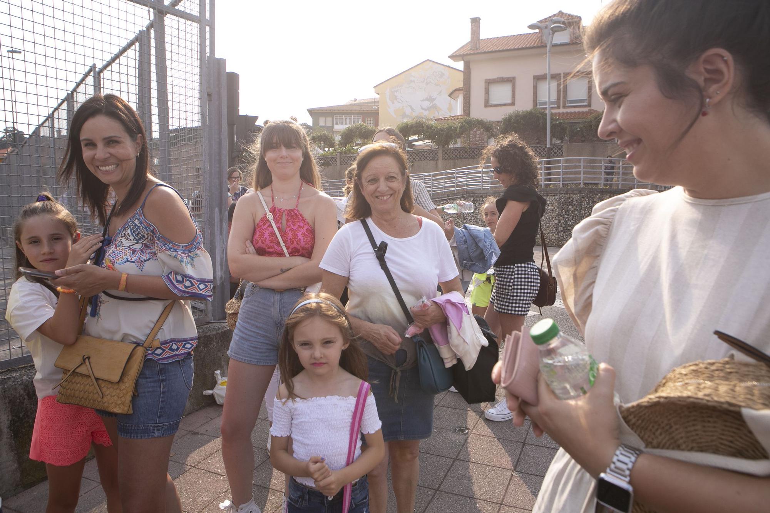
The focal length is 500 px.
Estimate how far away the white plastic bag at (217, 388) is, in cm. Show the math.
Endpoints: (219, 370), (205, 395)
Real span ≈ 25.3 cm
Apparent span = sqrt((219 - 205)^2 + (395 - 370)^2) = 29 px
Depth = focal length * real span / apparent span = 500 * 25.3 / 29 = 436.2 cm
